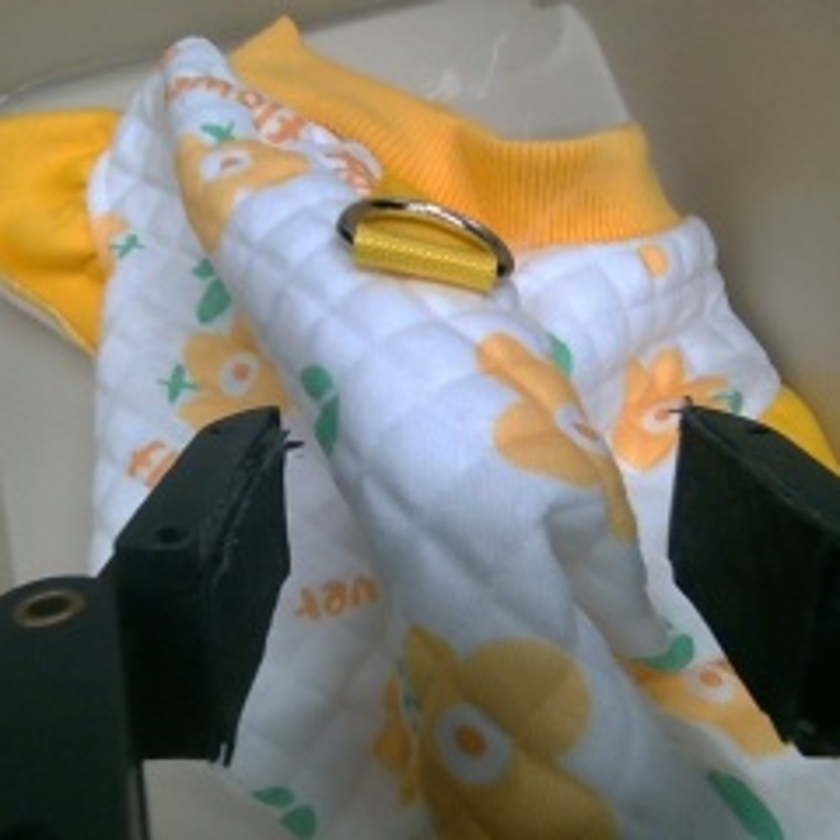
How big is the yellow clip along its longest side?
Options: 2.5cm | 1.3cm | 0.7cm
2.5cm
